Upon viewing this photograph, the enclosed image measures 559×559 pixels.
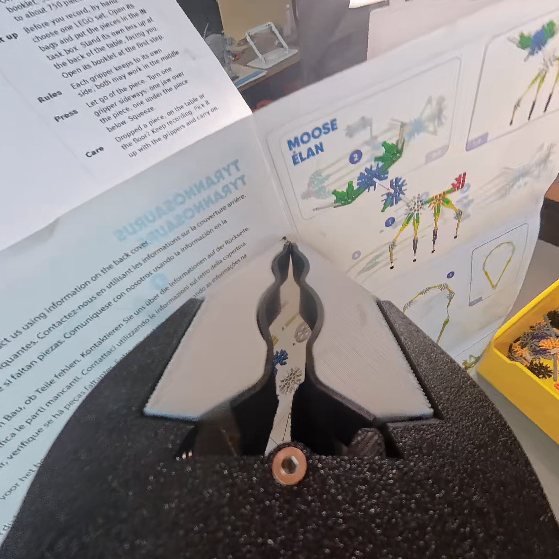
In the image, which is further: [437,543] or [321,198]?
[321,198]

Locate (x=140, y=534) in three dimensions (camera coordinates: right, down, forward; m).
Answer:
(-0.020, 0.038, 0.046)

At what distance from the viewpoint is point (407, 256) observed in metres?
0.18

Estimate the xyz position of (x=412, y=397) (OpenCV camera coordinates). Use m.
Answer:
(0.030, 0.027, 0.067)

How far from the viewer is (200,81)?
0.553ft

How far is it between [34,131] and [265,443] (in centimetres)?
21.2

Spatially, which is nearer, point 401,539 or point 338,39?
point 401,539

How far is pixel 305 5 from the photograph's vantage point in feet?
0.51

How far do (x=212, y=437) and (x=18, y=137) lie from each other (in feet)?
0.52

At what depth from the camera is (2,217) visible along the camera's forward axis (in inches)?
5.35

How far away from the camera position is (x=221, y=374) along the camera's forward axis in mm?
74

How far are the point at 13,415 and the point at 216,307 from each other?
9.5cm

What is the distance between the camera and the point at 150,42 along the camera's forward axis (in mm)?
159

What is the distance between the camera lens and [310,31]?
0.20 metres

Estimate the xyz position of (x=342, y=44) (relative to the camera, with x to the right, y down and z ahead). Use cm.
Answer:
(6.6, -24.0, 30.0)

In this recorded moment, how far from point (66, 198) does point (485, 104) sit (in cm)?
20.4

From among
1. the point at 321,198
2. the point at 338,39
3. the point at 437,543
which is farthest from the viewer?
the point at 338,39

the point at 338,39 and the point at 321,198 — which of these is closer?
the point at 321,198

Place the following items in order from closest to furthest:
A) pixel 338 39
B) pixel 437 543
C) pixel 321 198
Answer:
pixel 437 543
pixel 321 198
pixel 338 39

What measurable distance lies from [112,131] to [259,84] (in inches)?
59.55

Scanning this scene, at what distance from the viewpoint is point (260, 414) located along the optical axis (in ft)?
0.24

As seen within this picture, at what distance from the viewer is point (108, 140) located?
0.496 feet

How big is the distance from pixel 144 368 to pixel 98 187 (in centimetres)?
11.3
